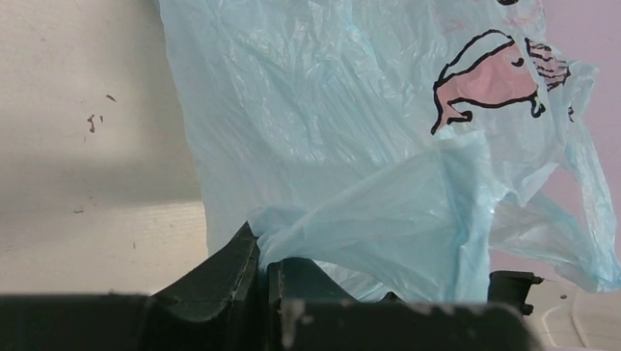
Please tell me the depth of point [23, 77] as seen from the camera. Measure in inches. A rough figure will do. 7 in
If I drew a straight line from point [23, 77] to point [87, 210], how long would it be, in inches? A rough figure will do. 3 in
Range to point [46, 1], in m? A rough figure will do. 0.17 m
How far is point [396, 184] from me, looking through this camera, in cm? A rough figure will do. 12 cm
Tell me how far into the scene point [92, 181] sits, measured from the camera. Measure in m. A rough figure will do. 0.20 m
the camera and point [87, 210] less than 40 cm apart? Yes
